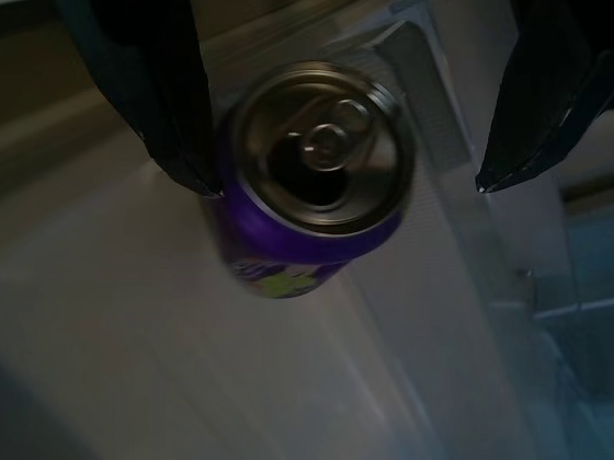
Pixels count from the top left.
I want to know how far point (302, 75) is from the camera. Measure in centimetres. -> 10.7 centimetres
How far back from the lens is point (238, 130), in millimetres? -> 102 millimetres
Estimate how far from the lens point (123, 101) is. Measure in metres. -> 0.074 metres
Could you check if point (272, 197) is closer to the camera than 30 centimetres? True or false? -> true
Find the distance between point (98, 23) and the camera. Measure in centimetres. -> 6.3 centimetres
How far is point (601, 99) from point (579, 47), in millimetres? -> 11 millimetres
